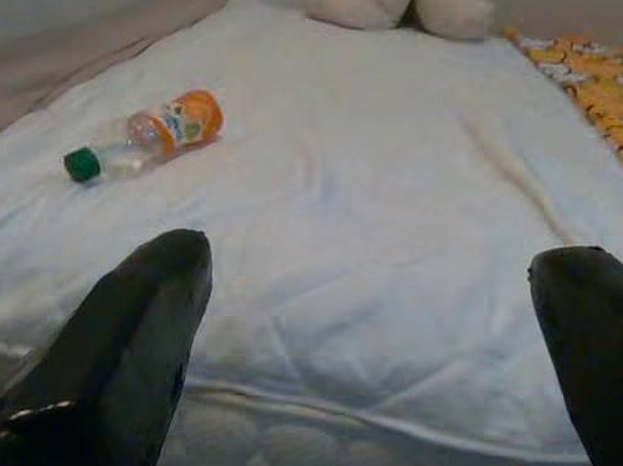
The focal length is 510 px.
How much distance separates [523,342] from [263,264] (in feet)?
0.734

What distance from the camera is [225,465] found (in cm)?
43.7

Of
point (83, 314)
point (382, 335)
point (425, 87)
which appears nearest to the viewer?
point (83, 314)

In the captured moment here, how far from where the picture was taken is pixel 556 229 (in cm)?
52.3

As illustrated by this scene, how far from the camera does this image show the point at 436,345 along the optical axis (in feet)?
1.318

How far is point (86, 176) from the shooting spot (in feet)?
1.577

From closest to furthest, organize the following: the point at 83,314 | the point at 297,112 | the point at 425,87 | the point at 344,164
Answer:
the point at 83,314 → the point at 344,164 → the point at 297,112 → the point at 425,87

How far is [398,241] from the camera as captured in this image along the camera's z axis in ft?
1.563

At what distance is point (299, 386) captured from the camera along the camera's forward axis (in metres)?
0.402

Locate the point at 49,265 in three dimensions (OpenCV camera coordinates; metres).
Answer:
(-0.209, 0.026, 0.410)

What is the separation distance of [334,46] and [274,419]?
81.0 centimetres

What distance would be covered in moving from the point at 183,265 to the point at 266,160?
0.492 metres

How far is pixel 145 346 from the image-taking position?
0.071 m

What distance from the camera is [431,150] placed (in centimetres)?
65.3

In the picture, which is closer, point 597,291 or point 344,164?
point 597,291

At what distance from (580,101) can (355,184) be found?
572mm

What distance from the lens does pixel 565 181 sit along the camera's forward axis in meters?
0.617

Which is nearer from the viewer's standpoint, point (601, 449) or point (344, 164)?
point (601, 449)

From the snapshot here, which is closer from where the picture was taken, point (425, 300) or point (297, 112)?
point (425, 300)

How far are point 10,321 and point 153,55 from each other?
58.5cm

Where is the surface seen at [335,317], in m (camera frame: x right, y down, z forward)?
(0.020, 0.068, 0.407)

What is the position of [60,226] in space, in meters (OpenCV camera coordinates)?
(-0.213, -0.006, 0.436)

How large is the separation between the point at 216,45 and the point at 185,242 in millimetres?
921
